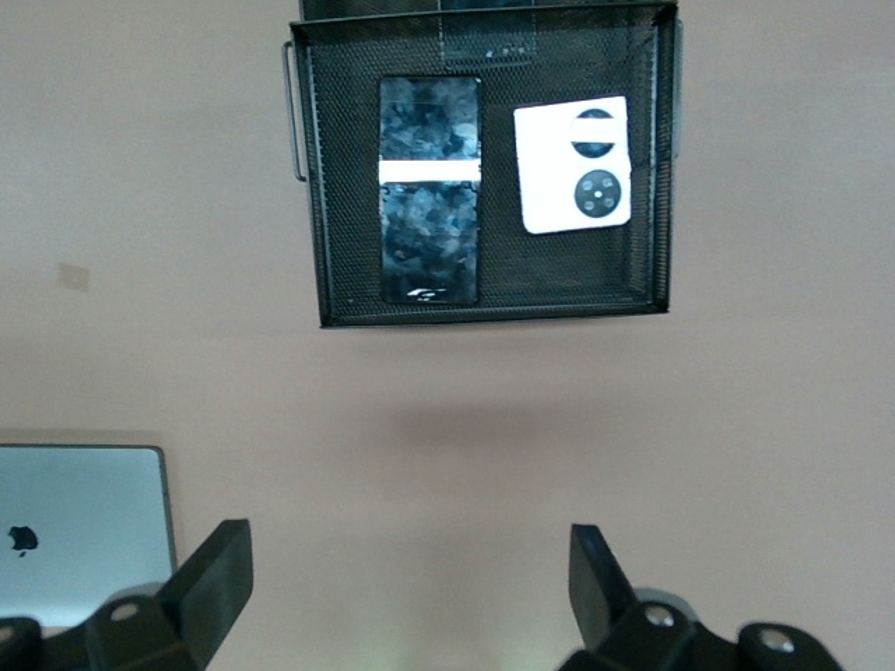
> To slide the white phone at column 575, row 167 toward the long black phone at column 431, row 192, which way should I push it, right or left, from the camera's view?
Left
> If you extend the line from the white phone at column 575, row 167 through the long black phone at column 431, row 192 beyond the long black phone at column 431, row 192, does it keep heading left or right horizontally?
Left
